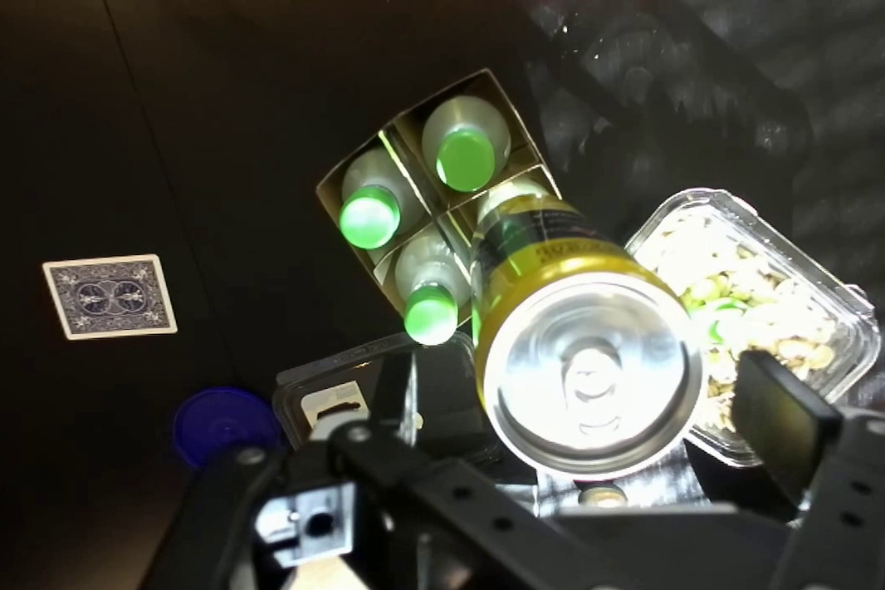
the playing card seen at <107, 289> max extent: 9.1 cm.
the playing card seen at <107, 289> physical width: 6.4 cm.
